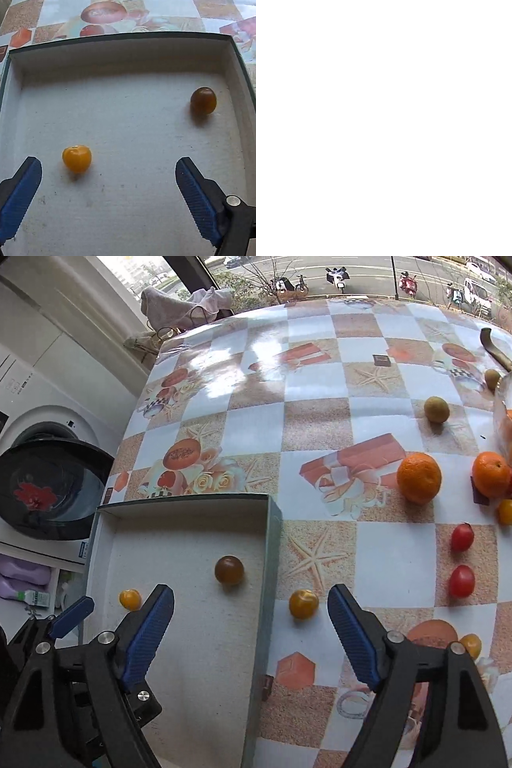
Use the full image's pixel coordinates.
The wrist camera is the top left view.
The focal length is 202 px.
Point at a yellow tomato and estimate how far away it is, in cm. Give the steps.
Pixel: (77, 158)
Edge pixels: (63, 162), (91, 157)
Apparent size = sqrt((91 - 63)**2 + (162 - 157)**2) = 28 px
Real size ~ 2.1 cm
Depth = focal length * real size / apparent size = 202 * 2.1 / 28 = 15.2 cm
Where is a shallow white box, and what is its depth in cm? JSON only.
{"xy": [239, 66], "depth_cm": 14.5}
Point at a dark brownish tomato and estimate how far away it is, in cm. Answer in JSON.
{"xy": [203, 101], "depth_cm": 14.8}
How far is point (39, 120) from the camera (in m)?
0.173
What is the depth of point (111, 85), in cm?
17.9
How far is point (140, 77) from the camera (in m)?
0.179
